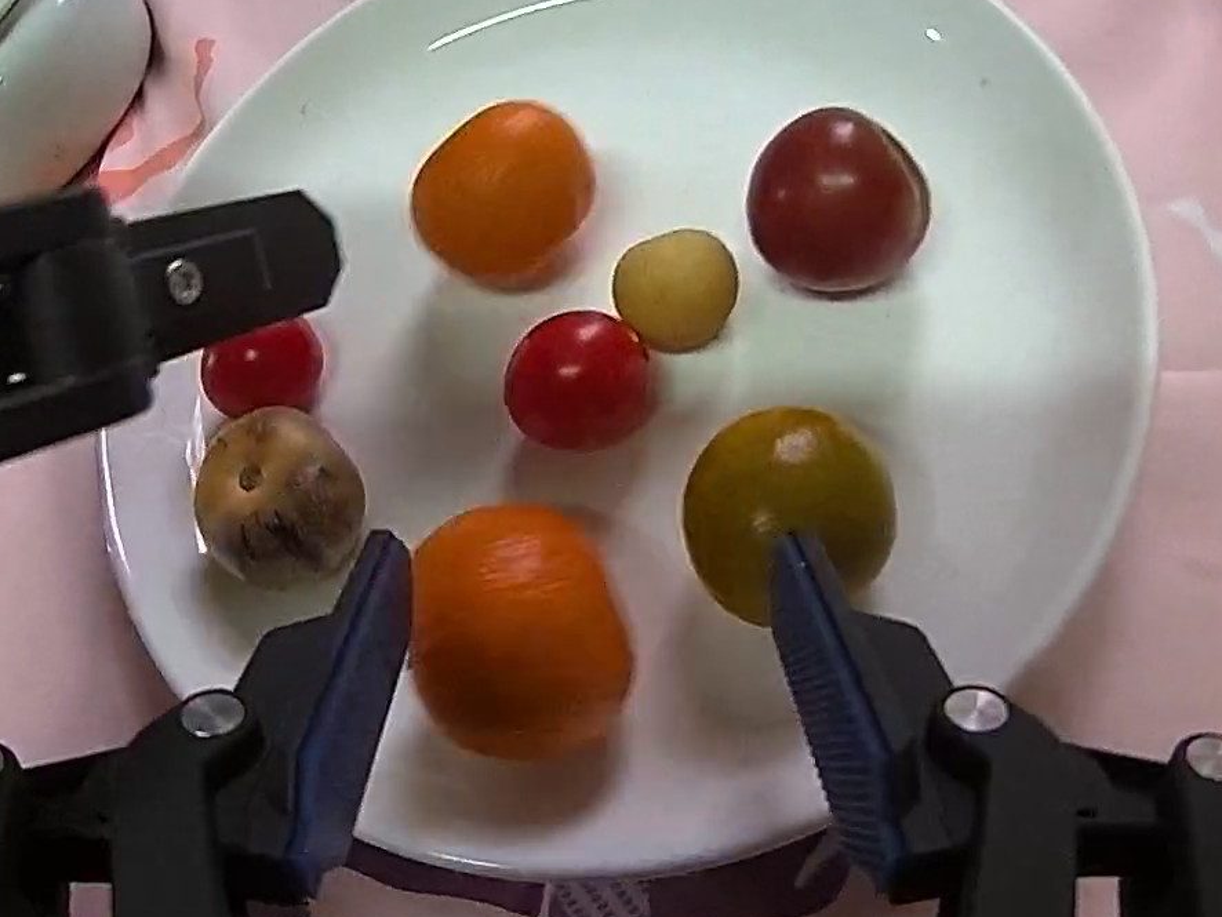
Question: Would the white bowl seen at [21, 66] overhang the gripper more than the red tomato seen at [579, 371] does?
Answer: yes

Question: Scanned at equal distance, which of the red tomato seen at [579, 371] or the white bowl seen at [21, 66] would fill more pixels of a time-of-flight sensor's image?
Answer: the white bowl

